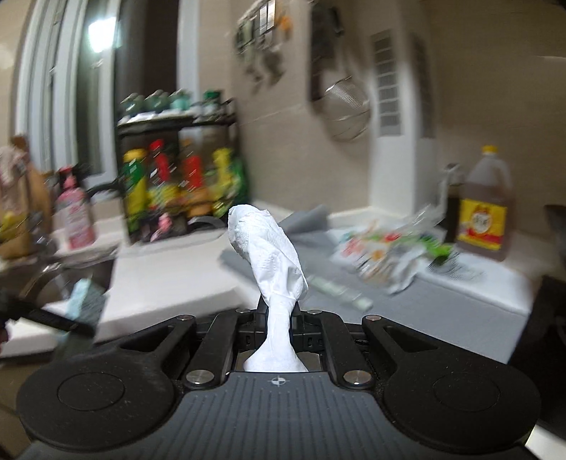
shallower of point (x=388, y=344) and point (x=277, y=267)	Point (x=388, y=344).
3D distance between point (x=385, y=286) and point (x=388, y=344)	35.8 cm.
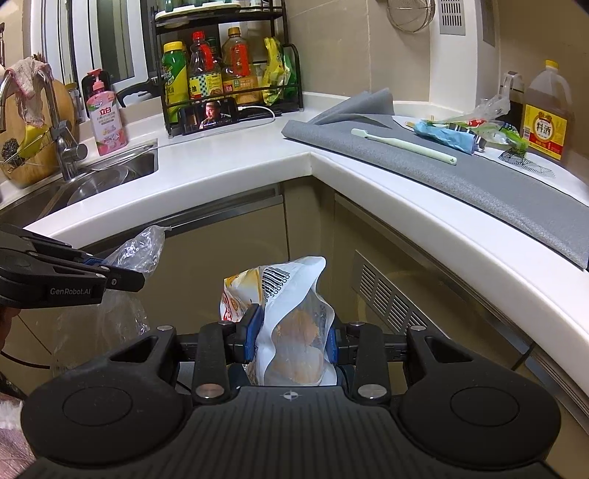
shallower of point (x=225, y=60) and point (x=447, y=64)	Point (x=447, y=64).
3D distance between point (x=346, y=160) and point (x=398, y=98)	36.9 cm.
